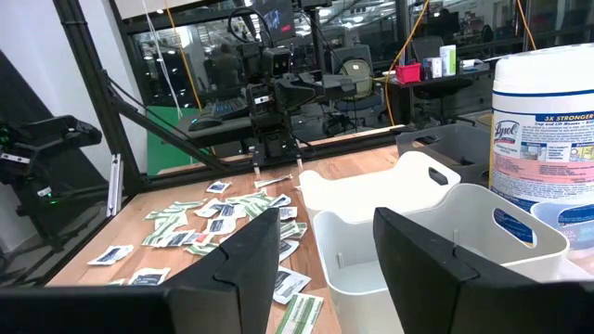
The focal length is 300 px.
For this photo, is the spot at (x=101, y=86) or the spot at (x=197, y=265) closer to the camera?
the spot at (x=197, y=265)
Along the viewing direction, how far away is the spot at (x=442, y=142) in cm?
58.5 centimetres
Which one's further back, the spot at (x=353, y=112) or the spot at (x=451, y=74)?
the spot at (x=353, y=112)
Let me know the depth of the spot at (x=462, y=16). [cm]
342.8 centimetres
From where this photo was taken, how far away is the spot at (x=556, y=264) in cm?
22.4 centimetres
How much is the distance from the spot at (x=451, y=74) to the spot at (x=462, y=16) in cm?
106.5 centimetres
